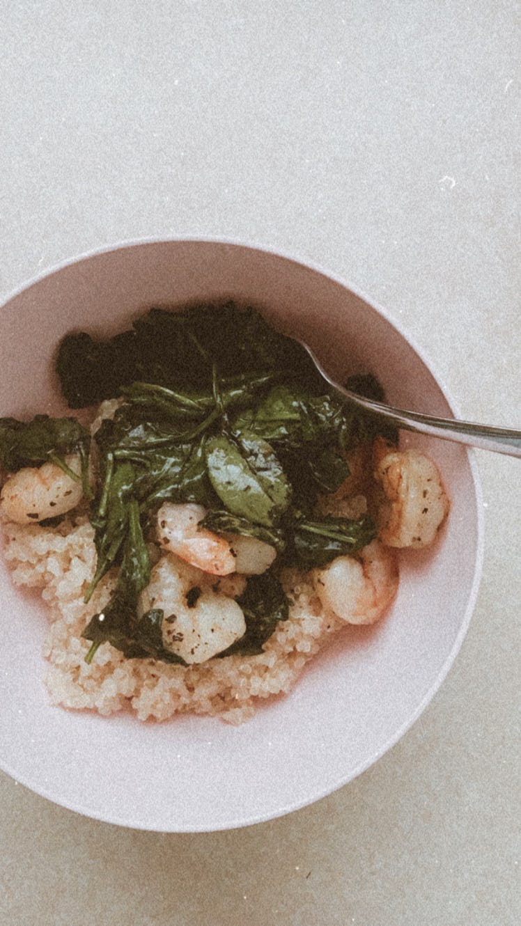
To grasp the green leaf at (248, 477), the gripper must open about 2.2 centimetres.
The width of the shrimp at (210, 543) is 1.8 centimetres.
The photo places the shrimp at (210, 543) at a depth of 35.4 centimetres.
The depth of the green leaf at (248, 477) is 36.2 centimetres.
